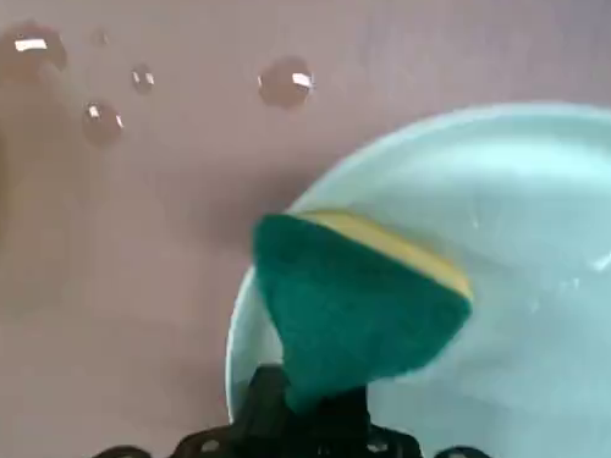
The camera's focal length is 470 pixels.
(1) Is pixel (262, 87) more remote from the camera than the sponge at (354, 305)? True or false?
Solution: true
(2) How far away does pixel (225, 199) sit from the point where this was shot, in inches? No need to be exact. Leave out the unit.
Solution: 7
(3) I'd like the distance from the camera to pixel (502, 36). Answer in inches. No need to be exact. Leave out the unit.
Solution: 5
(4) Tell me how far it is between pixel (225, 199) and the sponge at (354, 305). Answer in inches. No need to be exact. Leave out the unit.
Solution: 3
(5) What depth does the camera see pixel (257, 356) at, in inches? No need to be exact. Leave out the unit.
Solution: 7
